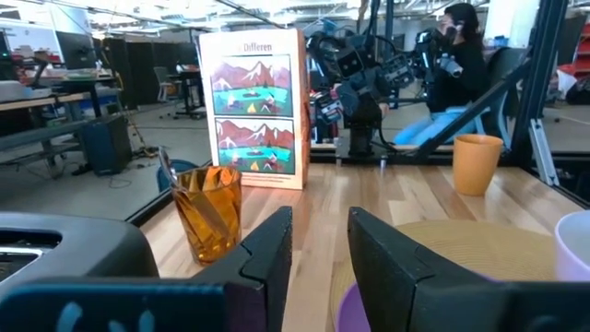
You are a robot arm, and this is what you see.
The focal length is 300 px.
(1) Of the point at column 124, row 65 and the point at column 396, row 57, which has the smaller depth?
Solution: The point at column 396, row 57.
(2) How far apart are the point at column 376, row 227 and the point at column 128, row 180 in real space, point to point?
Solution: About 11.7 feet.
(3) Give the depth of the point at column 53, row 204 relative to the camera.
Solution: About 8.7 feet.
